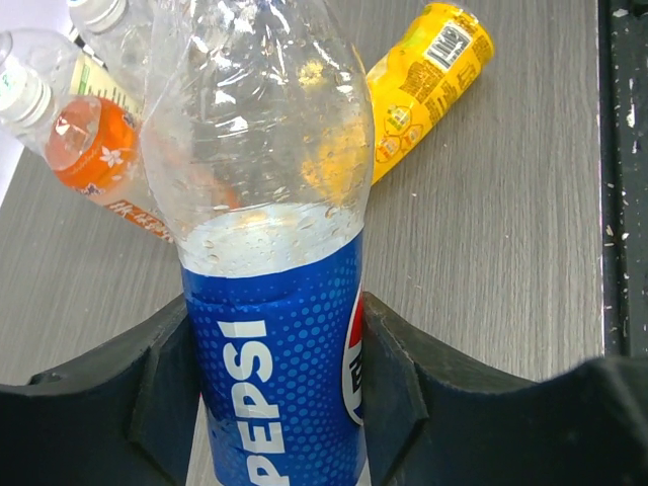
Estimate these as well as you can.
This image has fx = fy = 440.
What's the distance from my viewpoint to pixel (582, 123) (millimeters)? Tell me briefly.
From the lens, pixel (582, 123) is about 339 mm away.
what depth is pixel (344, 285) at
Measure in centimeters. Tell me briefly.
Pixel (344, 285) appears at a camera distance of 10.8 cm.
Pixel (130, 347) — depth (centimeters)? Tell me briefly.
From where the picture was taken, pixel (130, 347) is about 8.8 cm away.
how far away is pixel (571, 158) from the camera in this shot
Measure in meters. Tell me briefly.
The range from the camera to pixel (571, 158) is 0.333 m.
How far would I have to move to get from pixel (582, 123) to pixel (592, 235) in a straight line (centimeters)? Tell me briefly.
The Euclidean distance from pixel (582, 123) to pixel (592, 235) measures 8.9 cm.
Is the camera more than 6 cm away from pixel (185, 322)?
yes
